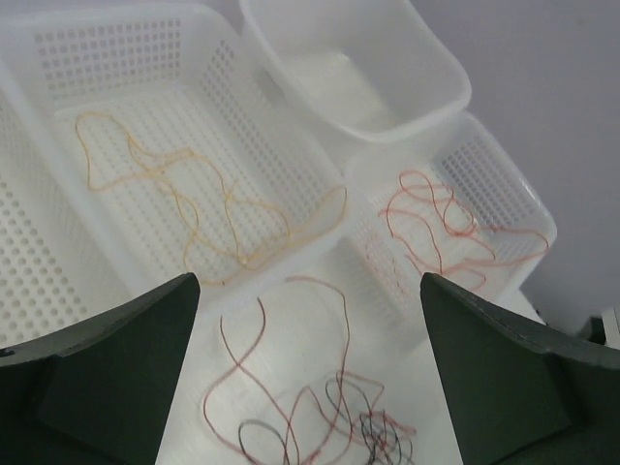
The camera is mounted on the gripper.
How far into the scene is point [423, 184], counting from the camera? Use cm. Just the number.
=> 66.6
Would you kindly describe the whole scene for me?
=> Several white plastic baskets, some with perforated sides, sit close together on a pale surface, with a plain greyish background at the upper right. Thin, tangled strands lie in two of the baskets, and more red and black ones are loose in the foreground. Two dark gripper fingers reach in from the lower left and lower right.
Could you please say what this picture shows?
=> It shows white plastic baskets and loose, thin strands in yellow, red and black, seen between two dark gripper fingers.
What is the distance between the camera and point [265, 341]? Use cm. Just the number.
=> 44.7
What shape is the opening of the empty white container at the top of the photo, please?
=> It is roughly rectangular with rounded corners.
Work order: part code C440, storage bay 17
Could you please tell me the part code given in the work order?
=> The part code is C440.
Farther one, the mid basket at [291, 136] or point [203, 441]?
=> mid basket at [291, 136]
